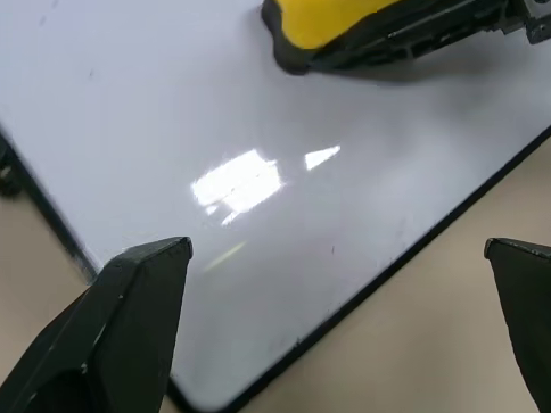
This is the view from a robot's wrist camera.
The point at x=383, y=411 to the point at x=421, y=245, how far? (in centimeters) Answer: 6.6 cm
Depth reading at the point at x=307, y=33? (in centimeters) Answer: 16.8 cm
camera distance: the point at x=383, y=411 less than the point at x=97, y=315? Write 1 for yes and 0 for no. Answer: 0
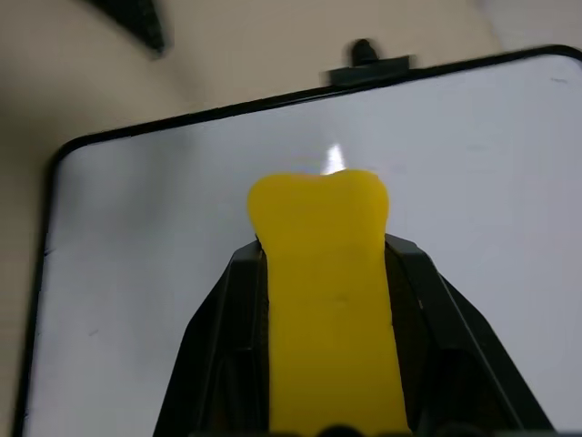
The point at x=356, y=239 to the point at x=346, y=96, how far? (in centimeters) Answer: 6.7 cm
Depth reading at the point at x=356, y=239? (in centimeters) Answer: 8.6 cm
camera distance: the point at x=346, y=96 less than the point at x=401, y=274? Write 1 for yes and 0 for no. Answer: 0
